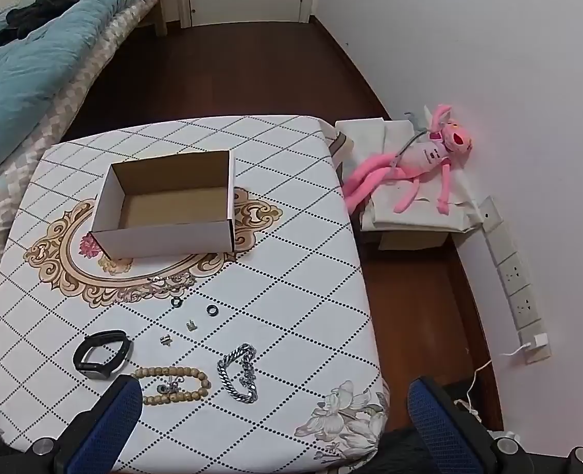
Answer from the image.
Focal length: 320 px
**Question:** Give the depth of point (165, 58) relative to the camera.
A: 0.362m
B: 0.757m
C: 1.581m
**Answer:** C

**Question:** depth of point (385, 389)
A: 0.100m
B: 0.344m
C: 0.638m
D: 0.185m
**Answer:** B

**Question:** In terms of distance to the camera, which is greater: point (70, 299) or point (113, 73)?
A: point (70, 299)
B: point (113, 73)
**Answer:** B

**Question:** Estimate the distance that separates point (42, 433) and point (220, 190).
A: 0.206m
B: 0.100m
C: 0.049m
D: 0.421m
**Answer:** D

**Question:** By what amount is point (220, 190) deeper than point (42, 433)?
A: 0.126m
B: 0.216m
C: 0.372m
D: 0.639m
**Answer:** B

